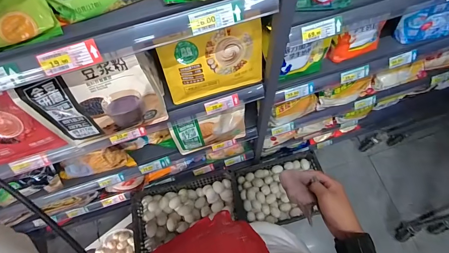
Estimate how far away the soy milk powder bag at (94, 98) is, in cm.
64.6
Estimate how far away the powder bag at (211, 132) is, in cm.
97.6
